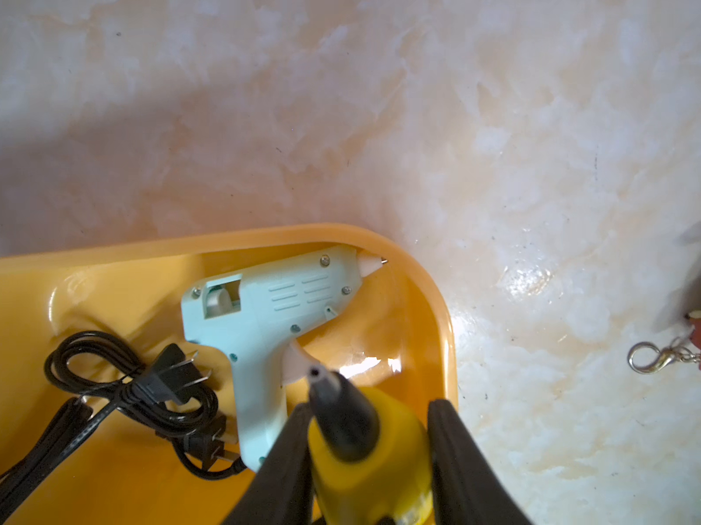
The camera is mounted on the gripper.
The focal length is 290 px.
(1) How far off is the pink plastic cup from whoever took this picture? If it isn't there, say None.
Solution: None
